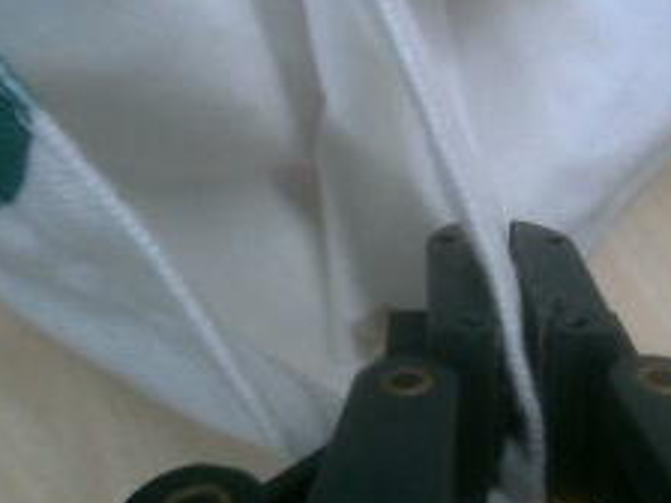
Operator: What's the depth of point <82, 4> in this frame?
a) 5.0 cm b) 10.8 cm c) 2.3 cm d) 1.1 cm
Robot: b) 10.8 cm
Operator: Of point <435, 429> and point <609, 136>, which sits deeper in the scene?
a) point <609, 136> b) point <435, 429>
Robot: a) point <609, 136>
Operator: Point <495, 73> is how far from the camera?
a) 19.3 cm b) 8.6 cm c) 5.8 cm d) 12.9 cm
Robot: d) 12.9 cm
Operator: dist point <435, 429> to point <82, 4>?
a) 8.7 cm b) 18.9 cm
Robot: a) 8.7 cm
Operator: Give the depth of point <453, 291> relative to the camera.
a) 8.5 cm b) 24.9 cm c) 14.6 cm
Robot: a) 8.5 cm
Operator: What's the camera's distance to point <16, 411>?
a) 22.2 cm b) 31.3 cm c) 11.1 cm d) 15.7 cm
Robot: d) 15.7 cm
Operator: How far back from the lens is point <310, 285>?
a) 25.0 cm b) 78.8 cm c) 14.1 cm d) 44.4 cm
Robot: c) 14.1 cm
